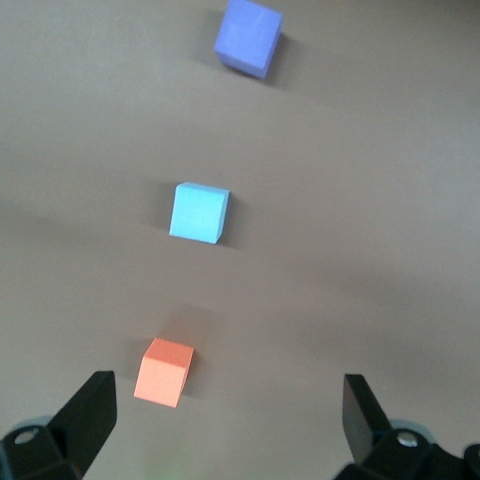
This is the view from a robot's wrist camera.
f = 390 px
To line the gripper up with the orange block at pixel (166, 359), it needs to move 11.2 centimeters left.
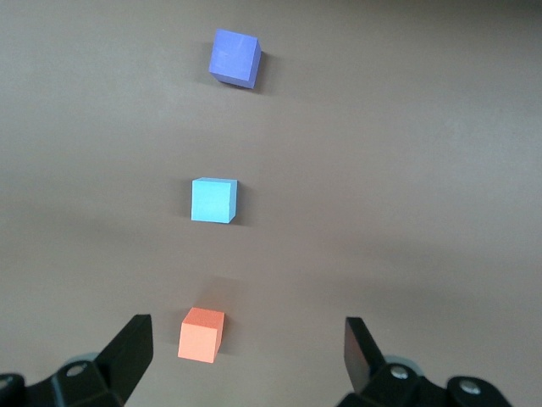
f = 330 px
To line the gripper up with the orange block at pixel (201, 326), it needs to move 10.3 centimeters left.
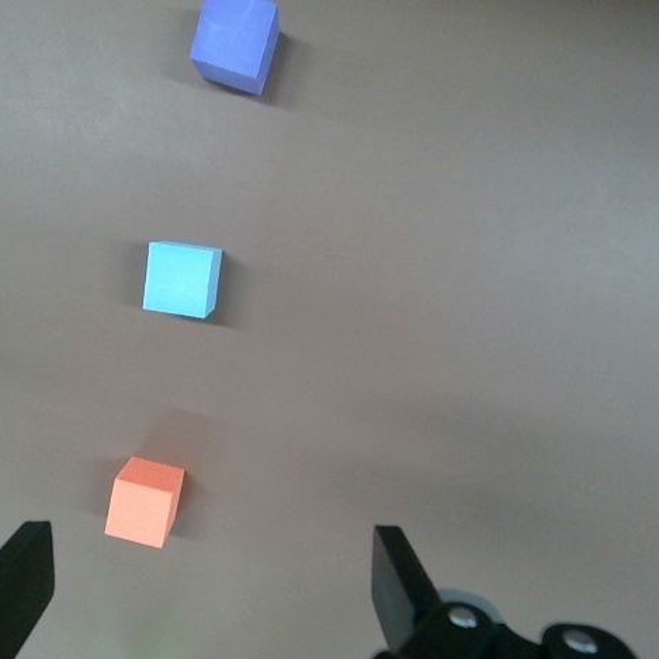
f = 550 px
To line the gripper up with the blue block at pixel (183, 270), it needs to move 4.9 centimeters left.
